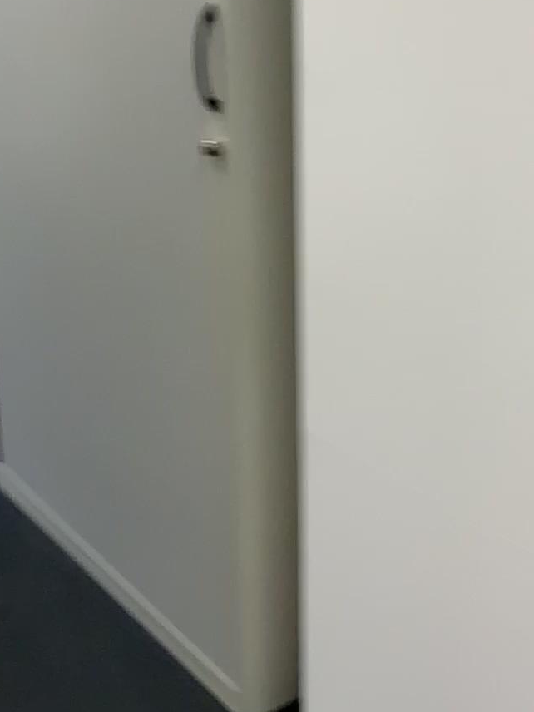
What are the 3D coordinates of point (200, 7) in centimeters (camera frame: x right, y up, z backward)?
(-9, 48, -181)

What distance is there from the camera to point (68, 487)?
101 inches

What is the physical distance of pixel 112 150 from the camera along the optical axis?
6.84 feet

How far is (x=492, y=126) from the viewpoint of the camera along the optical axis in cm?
145

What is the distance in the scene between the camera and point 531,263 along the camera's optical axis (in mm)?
1463

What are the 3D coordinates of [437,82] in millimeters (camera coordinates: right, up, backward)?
(195, 314, -1496)

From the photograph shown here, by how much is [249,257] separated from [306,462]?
0.30 meters

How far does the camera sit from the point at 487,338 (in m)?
1.55

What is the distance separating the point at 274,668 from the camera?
2.16m

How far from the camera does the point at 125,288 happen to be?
7.13 feet

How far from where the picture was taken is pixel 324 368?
181 centimetres

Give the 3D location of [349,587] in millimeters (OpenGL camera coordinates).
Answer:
(117, -319, -1901)

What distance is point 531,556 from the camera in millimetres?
1594
